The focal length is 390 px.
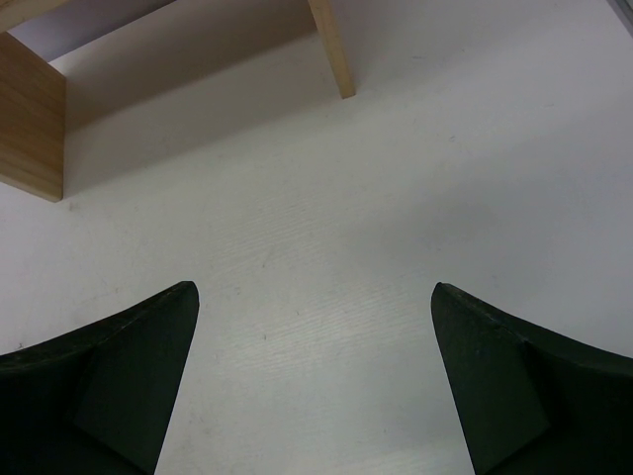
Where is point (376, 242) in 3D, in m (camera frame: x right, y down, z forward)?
(0.057, 0.006, 0.361)

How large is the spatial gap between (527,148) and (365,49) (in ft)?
0.656

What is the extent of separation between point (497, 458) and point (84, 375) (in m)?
0.097

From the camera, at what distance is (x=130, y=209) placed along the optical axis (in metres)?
0.451

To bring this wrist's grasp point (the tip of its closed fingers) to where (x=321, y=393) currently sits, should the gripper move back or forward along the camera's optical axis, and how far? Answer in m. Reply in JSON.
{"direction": "forward", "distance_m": 0.187}

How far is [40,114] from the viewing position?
488mm

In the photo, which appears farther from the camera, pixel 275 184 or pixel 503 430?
pixel 275 184

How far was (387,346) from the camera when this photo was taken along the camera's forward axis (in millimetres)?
332

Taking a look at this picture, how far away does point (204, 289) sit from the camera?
1.297 feet

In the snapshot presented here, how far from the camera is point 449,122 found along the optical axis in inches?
14.73

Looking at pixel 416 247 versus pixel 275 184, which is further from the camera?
pixel 275 184

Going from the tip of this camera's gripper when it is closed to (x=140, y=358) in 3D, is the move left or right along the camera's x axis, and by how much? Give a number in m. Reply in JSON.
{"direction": "left", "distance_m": 0.043}

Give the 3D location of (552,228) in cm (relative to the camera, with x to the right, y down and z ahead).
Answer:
(19.9, -0.7, 32.3)

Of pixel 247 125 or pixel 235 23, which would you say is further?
pixel 235 23

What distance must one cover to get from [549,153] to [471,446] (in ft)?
1.021

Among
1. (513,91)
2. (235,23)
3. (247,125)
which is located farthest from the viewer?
(235,23)

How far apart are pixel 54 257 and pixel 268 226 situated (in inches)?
10.86

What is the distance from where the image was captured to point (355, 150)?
0.393m

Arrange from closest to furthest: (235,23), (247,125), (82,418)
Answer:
(82,418), (247,125), (235,23)

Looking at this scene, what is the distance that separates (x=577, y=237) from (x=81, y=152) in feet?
1.834

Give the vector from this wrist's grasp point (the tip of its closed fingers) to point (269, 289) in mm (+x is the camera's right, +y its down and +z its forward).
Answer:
(-40, 33, 227)

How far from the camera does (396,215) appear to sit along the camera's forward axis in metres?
0.363

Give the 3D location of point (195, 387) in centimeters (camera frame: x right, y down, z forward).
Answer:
(-11.3, 14.4, 36.9)

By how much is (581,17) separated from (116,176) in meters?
0.525

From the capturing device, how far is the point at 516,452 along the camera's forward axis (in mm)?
85

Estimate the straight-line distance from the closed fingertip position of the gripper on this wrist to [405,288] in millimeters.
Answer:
211

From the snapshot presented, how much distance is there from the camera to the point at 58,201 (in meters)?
0.486
